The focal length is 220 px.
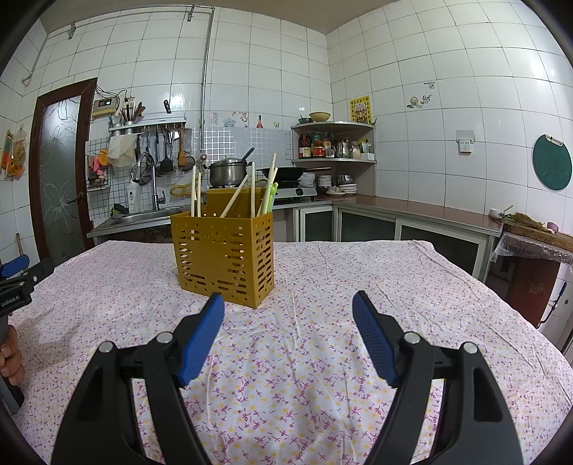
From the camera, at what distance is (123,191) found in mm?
1253

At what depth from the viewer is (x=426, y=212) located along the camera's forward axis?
3.371 feet

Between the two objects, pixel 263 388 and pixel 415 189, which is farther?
pixel 415 189

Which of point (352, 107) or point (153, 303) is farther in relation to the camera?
point (352, 107)

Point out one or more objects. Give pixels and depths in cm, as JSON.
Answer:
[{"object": "utensil holder", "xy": [224, 246], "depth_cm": 30.0}, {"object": "counter", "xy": [394, 286], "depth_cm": 33.9}]

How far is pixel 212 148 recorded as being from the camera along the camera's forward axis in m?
1.541

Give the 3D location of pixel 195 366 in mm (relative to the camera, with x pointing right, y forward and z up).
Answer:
(-35, 68, -50)

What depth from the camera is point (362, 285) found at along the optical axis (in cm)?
35.6

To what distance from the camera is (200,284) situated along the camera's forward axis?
334mm

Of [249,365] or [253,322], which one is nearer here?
[249,365]

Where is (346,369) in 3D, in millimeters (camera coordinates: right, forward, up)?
(60, 186, -135)

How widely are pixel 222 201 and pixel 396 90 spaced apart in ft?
6.052

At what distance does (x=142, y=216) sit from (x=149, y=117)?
0.760 metres

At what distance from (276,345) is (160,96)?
180.8 cm

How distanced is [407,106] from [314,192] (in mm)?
1081

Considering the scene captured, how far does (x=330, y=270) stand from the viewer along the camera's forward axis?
16.66 inches

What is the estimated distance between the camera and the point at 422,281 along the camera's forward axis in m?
0.343

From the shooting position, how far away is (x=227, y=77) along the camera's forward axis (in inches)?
56.74
